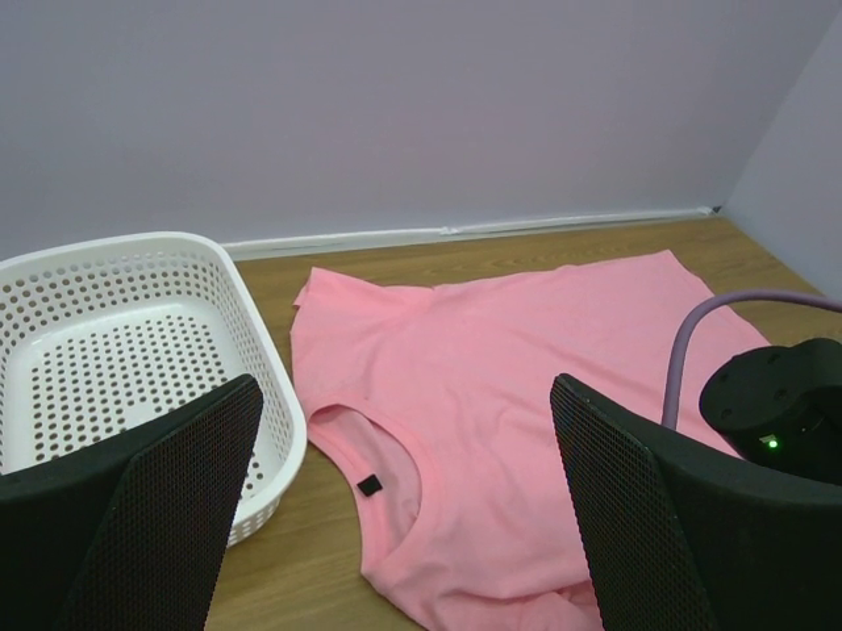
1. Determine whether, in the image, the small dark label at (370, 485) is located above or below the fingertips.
below
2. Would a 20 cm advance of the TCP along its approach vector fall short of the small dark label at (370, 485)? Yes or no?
no
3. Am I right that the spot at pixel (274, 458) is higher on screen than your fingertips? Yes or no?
no
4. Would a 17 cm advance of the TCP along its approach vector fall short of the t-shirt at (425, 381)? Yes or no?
yes
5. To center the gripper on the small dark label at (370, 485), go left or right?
left
